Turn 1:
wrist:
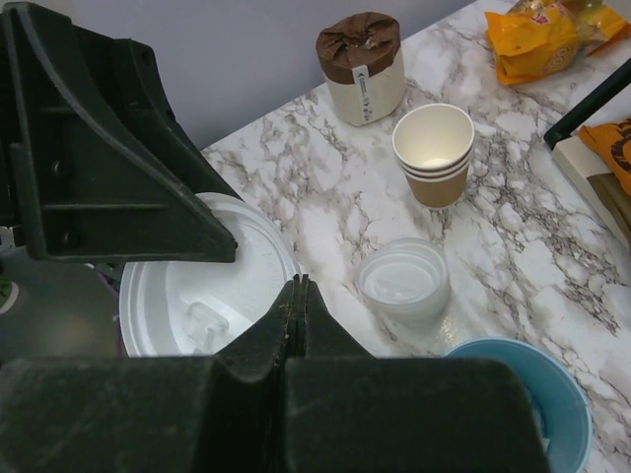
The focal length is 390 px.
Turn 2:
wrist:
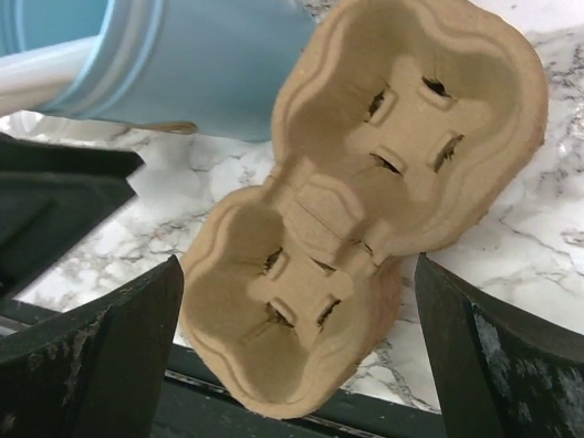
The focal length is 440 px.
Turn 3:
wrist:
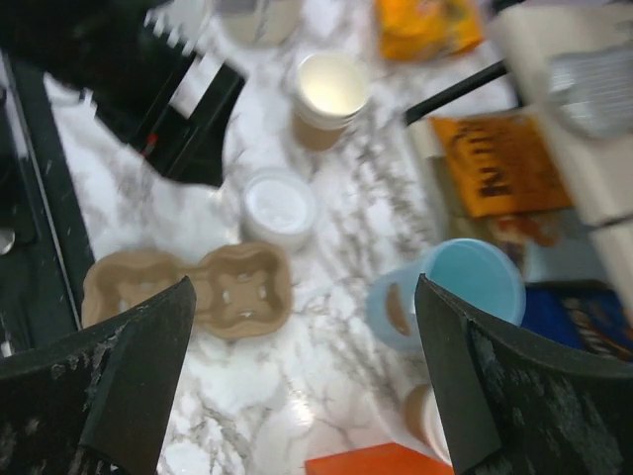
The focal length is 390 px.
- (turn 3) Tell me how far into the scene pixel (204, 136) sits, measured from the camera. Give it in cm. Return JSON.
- {"result_cm": 29.4}
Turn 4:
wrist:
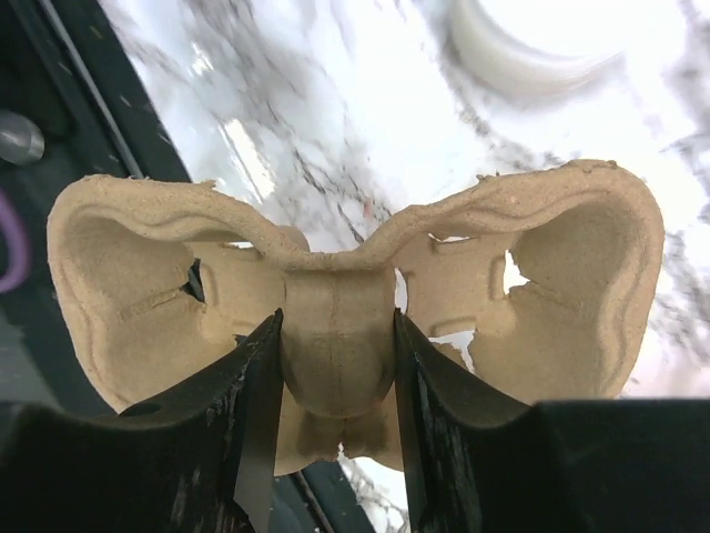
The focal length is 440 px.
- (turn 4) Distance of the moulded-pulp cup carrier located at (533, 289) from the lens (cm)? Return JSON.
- {"result_cm": 17.8}
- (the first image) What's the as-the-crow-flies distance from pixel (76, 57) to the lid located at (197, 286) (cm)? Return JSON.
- {"result_cm": 10.7}
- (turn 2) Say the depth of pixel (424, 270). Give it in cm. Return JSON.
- {"result_cm": 13.9}
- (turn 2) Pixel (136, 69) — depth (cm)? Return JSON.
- {"result_cm": 17.9}
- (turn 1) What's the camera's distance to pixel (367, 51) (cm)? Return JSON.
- {"result_cm": 51.9}
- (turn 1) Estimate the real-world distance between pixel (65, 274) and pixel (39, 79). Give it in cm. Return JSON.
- {"result_cm": 63.1}
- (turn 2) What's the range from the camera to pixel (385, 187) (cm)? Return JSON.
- {"result_cm": 21.1}
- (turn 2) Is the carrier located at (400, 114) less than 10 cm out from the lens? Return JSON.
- {"result": false}
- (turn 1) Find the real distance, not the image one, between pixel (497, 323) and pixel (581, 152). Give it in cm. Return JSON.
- {"result_cm": 22.9}
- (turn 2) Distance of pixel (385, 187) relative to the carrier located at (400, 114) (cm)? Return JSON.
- {"result_cm": 4.0}
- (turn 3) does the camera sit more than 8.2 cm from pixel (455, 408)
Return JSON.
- {"result": true}
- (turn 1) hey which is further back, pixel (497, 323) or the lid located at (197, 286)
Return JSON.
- {"result": "pixel (497, 323)"}
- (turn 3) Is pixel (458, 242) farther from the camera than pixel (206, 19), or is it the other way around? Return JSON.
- {"result": "pixel (206, 19)"}
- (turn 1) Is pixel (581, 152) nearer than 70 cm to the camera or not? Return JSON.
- {"result": true}
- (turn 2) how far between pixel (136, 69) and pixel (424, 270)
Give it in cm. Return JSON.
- {"result_cm": 13.7}
